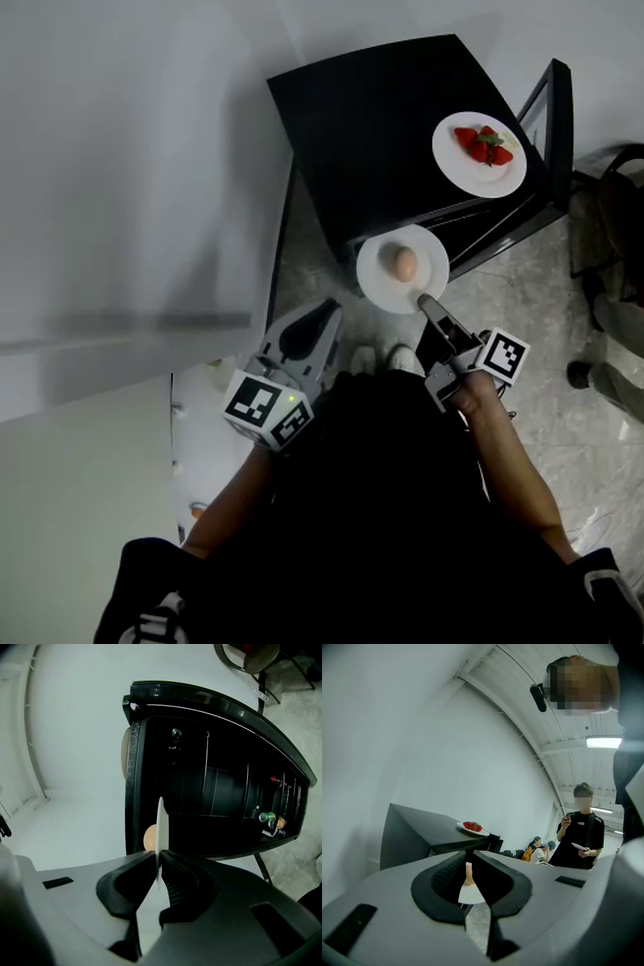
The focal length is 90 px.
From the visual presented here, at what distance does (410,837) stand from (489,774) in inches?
45.57

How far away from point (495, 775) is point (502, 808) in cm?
49.6

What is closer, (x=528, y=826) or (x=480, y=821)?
(x=480, y=821)

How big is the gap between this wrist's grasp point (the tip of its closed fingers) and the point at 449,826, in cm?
25.2

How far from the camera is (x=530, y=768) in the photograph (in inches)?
75.37

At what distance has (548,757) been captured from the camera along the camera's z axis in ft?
6.629

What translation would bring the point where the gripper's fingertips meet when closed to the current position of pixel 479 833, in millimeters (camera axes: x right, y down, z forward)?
(-2, 67, 287)

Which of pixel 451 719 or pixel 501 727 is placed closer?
pixel 451 719

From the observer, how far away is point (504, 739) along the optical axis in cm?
135.1

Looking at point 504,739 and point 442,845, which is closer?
point 442,845

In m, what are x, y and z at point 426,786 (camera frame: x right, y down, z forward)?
(-0.508, -0.172, 0.761)

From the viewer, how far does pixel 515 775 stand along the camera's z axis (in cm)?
158.5

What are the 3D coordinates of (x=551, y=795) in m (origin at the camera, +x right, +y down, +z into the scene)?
(2.373, -0.308, 3.011)

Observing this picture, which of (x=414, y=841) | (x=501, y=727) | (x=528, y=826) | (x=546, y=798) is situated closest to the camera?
(x=414, y=841)

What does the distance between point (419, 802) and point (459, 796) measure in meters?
0.411

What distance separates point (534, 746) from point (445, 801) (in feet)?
6.884

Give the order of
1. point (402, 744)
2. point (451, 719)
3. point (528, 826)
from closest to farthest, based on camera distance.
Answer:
point (402, 744) → point (451, 719) → point (528, 826)

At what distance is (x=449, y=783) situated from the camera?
89.6cm

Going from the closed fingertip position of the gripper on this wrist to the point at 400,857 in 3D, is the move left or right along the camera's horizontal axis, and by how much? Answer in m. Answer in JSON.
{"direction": "left", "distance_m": 0.221}

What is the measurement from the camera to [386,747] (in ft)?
1.531

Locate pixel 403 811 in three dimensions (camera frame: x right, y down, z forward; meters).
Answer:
(-0.293, 0.023, 0.279)

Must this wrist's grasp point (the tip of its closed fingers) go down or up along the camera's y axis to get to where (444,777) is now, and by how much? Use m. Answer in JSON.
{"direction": "up", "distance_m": 0.325}

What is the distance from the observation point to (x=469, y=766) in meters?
1.018

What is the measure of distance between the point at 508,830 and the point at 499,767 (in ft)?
3.424

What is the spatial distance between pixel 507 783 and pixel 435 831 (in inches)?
54.76

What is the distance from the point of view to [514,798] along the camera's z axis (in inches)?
64.10

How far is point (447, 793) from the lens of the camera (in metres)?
0.900
